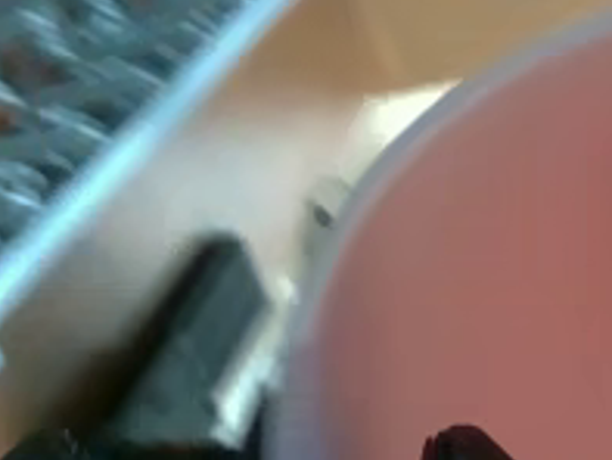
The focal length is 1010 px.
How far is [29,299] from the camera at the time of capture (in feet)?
1.66

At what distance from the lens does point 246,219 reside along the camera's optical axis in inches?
27.75

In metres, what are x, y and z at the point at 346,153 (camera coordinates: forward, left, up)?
(0.861, -0.033, 0.066)

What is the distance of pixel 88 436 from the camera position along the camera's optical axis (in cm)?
52.8

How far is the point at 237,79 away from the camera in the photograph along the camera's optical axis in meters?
0.71

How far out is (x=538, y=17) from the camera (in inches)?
34.44

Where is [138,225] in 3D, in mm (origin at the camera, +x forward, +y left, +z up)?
(594, 99, 3)

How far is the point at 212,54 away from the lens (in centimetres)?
61.7

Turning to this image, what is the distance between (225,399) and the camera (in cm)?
61.1

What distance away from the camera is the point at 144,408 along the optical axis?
0.54 m

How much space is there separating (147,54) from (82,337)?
0.17 meters

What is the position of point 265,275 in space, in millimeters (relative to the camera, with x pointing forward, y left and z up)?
(718, 29, -30)

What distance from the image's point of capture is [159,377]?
554mm
